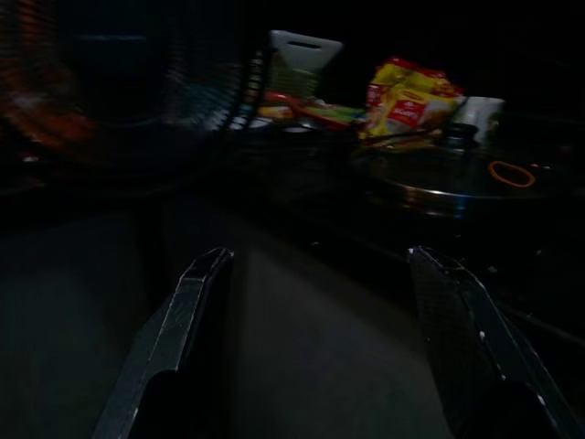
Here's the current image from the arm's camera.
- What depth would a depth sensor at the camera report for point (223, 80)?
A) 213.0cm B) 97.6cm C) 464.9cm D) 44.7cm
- D) 44.7cm
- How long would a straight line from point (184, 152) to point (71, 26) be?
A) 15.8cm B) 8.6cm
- A) 15.8cm
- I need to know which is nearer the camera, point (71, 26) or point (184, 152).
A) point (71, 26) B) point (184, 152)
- A) point (71, 26)
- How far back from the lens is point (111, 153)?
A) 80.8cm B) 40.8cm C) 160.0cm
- B) 40.8cm
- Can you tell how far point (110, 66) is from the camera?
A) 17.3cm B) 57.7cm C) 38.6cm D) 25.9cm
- C) 38.6cm
